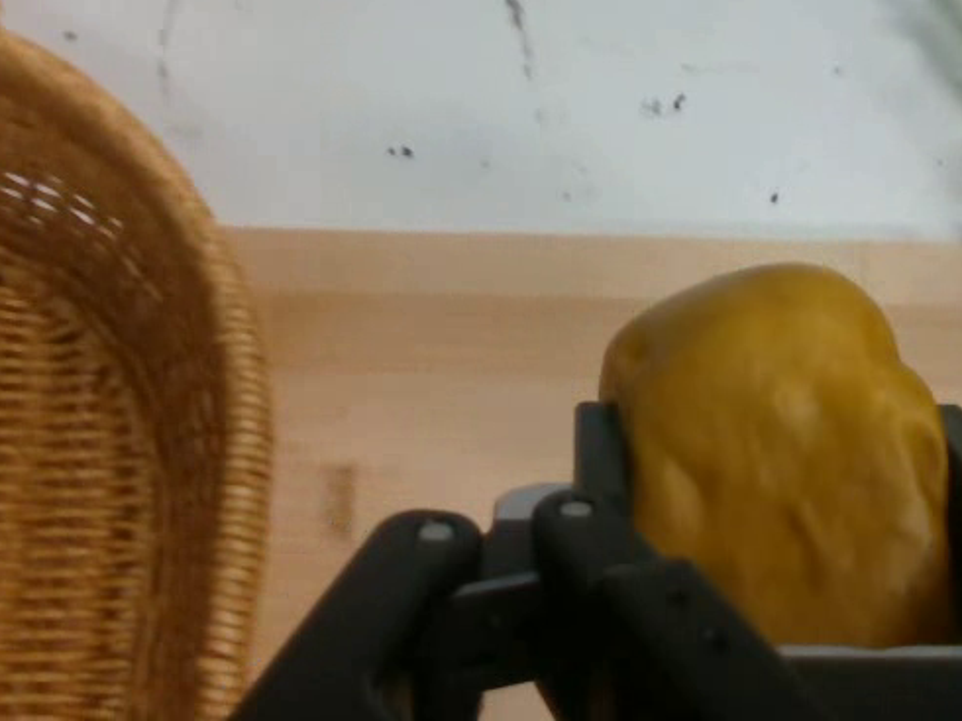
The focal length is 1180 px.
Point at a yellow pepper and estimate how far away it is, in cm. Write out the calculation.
Position in the image: (788, 448)
Edges: (634, 474), (945, 445)
Apparent size = √((945 − 634)² + (474 − 445)²) = 312 px
Real size ≈ 4.0 cm
Depth = focal length × real size ÷ apparent size = 1180 × 4.0 ÷ 312 = 15.1 cm
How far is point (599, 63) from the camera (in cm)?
38.9
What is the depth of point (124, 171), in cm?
28.5
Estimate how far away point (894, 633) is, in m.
0.140
